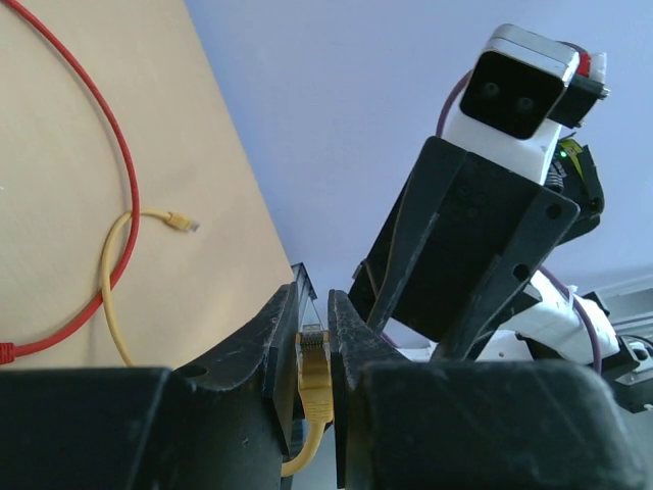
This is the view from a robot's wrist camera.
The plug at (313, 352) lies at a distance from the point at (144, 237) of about 28.3 cm.
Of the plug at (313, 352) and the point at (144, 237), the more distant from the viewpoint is the point at (144, 237).
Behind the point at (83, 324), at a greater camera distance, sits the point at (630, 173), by 46.2 cm.
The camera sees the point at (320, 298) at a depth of 87.2 cm.
